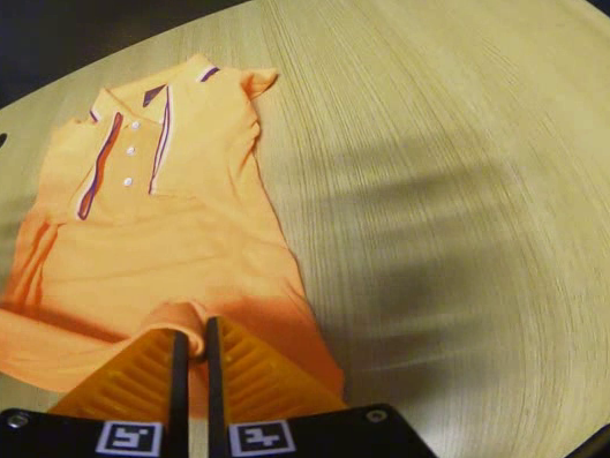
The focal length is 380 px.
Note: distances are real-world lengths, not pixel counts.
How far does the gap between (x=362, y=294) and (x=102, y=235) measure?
0.719 feet

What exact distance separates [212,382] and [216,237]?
0.544ft

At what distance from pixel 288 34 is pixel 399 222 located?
12.43 inches

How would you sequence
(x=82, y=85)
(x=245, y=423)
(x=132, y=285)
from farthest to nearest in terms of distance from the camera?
(x=82, y=85), (x=132, y=285), (x=245, y=423)

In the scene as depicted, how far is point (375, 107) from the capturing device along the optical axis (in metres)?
0.299

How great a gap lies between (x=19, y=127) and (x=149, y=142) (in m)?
0.367

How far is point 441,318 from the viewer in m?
0.204

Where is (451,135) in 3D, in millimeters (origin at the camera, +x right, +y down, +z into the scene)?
(118, -73, 265)

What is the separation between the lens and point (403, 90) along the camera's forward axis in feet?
0.987

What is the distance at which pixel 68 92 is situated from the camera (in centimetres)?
48.4

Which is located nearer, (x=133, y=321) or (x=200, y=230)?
(x=133, y=321)

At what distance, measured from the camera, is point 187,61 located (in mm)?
403

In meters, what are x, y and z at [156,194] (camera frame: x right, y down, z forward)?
(-0.125, -0.032, 0.295)

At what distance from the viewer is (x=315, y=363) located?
200mm

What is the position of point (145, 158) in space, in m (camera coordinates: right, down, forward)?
(-0.151, -0.075, 0.325)

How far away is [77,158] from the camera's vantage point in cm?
34.7

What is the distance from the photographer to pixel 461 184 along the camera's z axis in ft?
0.798

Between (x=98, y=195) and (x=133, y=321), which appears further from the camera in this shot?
(x=98, y=195)

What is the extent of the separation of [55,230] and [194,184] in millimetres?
153

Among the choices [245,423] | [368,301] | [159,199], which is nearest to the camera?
[245,423]

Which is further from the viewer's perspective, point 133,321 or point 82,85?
point 82,85

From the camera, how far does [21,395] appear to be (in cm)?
20.8

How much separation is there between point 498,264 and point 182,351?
0.187 m
